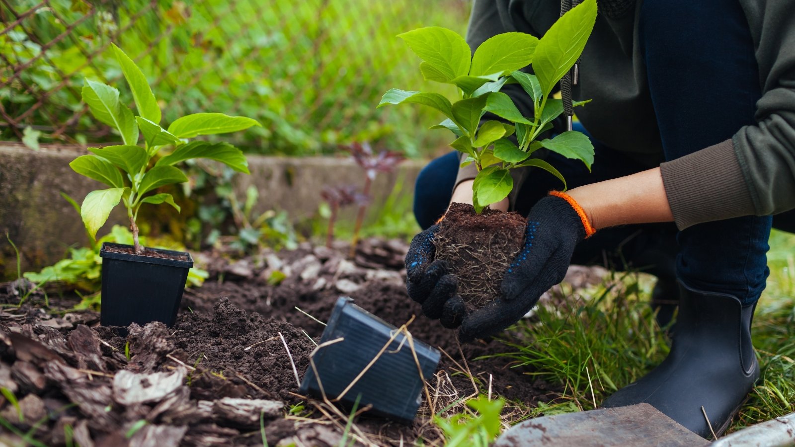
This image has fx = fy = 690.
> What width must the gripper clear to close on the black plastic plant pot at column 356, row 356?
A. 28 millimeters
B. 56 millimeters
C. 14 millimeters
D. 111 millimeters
D.
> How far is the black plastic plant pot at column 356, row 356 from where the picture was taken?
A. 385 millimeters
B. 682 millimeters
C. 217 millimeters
B.
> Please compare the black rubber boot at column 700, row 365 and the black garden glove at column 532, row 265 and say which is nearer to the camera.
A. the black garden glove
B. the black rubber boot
A.
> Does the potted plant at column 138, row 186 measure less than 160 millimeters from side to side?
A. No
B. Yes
A.
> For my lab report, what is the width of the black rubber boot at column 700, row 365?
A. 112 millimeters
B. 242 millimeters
A.
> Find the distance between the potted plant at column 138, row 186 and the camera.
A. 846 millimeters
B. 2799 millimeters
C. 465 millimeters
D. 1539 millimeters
A.
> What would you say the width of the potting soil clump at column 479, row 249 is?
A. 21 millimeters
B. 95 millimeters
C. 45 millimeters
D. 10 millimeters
B.
